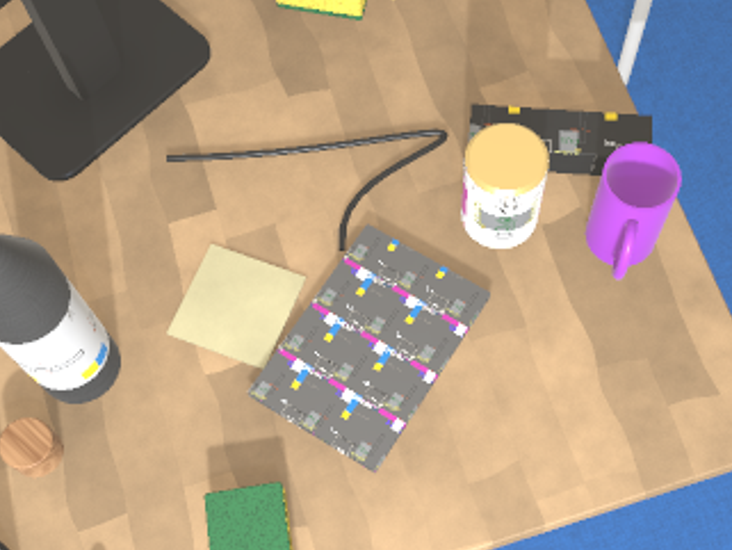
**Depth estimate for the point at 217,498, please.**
Approximately 35.8 inches.

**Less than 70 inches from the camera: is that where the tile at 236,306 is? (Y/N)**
Y

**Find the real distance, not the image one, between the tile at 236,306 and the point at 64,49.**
Roughly 11.5 inches.

